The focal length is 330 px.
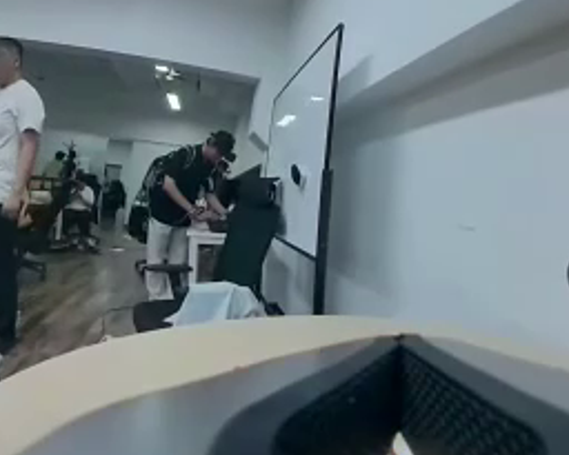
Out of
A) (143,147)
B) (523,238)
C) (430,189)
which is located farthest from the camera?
(143,147)

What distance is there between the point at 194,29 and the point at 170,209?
5.245 feet

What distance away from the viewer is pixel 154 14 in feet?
8.705

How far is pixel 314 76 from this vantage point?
136.0cm

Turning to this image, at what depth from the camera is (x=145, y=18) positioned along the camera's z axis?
8.679 feet

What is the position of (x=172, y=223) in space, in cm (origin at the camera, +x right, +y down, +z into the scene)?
(-81.2, -2.3, 251.5)

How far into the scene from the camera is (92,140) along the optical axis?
4636mm

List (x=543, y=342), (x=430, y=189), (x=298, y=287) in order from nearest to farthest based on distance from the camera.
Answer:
(x=543, y=342), (x=430, y=189), (x=298, y=287)

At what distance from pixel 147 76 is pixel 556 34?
506.0 cm

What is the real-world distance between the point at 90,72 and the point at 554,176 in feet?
17.724

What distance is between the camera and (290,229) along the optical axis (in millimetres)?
1537

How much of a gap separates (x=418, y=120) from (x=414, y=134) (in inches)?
2.11

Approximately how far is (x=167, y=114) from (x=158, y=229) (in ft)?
9.536

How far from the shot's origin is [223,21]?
278.4 cm

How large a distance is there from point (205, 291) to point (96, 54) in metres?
2.575

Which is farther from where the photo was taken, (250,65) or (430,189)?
(250,65)

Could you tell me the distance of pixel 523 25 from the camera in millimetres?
538

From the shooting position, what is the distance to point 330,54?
3.899 feet

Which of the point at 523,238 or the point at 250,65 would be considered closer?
the point at 523,238

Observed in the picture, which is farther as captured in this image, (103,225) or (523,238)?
(103,225)

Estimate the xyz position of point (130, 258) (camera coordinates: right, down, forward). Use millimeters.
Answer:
(-2019, 426, 4505)

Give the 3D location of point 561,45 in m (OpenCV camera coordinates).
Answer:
(0.610, -0.415, 0.514)

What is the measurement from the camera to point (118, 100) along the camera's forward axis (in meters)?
4.528
